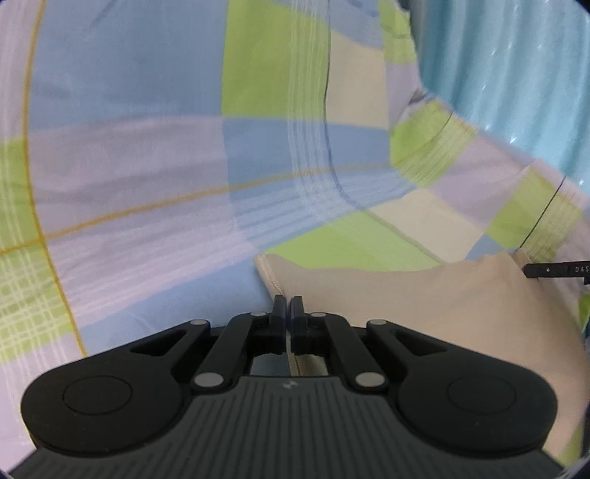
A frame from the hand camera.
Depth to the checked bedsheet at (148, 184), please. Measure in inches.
It's about 7.5 inches away.
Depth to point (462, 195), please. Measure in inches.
It's about 16.6 inches away.
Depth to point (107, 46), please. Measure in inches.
It's about 4.8 inches away.
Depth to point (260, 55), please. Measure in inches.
It's about 9.4 inches away.
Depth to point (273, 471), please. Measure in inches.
It's about 1.3 inches away.
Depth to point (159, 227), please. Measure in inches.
It's about 8.0 inches away.
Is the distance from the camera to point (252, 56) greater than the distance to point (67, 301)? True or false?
true
